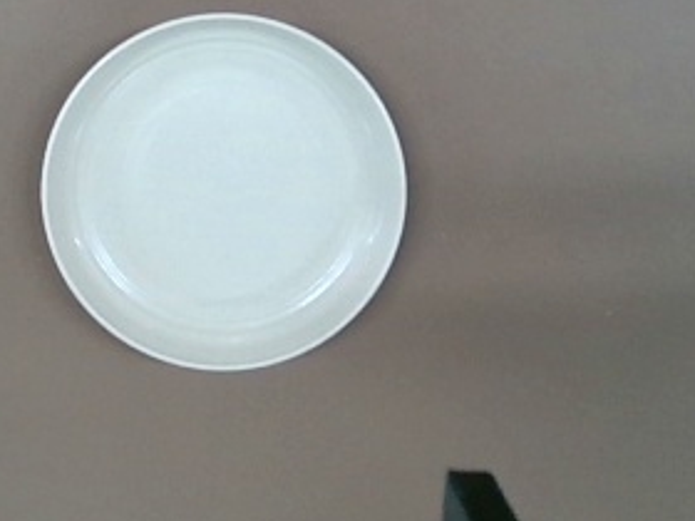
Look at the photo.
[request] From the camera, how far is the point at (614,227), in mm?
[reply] 575 mm.
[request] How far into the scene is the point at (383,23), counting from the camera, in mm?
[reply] 528 mm.
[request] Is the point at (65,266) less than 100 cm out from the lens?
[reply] Yes.
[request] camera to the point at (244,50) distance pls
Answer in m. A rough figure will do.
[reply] 0.51 m.
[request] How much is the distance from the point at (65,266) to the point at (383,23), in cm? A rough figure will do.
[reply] 22 cm.
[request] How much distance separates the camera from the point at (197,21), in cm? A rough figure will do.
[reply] 50 cm.
